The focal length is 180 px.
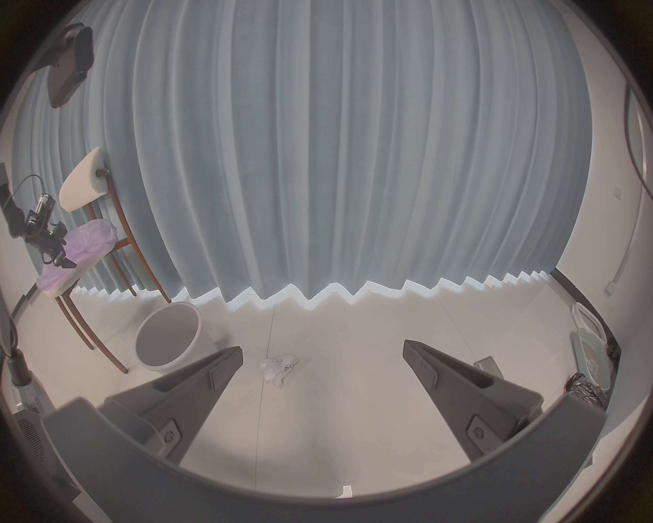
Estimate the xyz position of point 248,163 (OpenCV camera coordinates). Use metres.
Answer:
(-0.237, -0.298, 0.464)

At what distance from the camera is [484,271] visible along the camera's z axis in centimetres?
74.7

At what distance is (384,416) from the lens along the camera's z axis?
0.402 meters

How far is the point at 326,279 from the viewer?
2.567ft

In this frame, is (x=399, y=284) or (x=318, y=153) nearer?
(x=318, y=153)

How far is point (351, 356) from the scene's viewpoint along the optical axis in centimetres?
57.4

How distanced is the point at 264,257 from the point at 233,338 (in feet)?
1.138

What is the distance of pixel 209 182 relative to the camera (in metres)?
0.503

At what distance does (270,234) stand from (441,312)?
80.9 cm

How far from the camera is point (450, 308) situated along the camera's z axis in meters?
0.715

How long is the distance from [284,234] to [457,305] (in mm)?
858

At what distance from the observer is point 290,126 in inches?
16.38

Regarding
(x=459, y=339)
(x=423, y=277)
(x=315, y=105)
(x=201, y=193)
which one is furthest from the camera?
(x=423, y=277)

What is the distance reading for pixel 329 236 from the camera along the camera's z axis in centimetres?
64.6

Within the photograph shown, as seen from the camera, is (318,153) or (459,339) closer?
(318,153)

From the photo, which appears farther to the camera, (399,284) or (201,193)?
(399,284)

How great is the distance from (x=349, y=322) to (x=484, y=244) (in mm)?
728

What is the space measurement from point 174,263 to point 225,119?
1.979ft

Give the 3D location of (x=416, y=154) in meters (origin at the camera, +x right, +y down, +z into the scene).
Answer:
(0.287, -0.342, 0.470)

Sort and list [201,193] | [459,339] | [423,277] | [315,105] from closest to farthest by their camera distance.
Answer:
[315,105], [201,193], [459,339], [423,277]

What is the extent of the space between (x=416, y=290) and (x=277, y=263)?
0.680m

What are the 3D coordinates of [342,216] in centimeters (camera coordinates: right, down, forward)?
(5.4, -15.7, 59.0)

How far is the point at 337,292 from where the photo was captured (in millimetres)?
834
